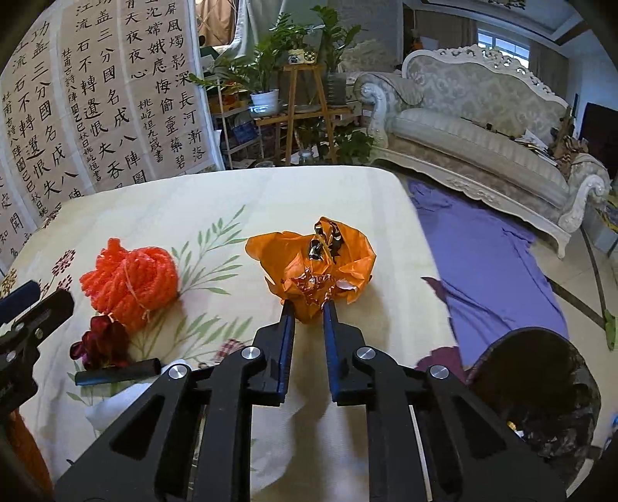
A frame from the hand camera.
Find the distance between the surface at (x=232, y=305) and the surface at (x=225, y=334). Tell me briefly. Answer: The real-world distance between the surface at (x=232, y=305) and the surface at (x=225, y=334) is approximately 2.3 cm.
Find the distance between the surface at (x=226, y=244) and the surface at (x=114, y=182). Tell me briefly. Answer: The real-world distance between the surface at (x=226, y=244) and the surface at (x=114, y=182) is approximately 95.0 cm.
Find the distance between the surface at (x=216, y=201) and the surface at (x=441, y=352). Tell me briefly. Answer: The real-world distance between the surface at (x=216, y=201) and the surface at (x=441, y=352) is approximately 26.7 cm.
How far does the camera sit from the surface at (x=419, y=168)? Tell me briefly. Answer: In camera coordinates, the surface at (x=419, y=168) has a depth of 139.3 cm.
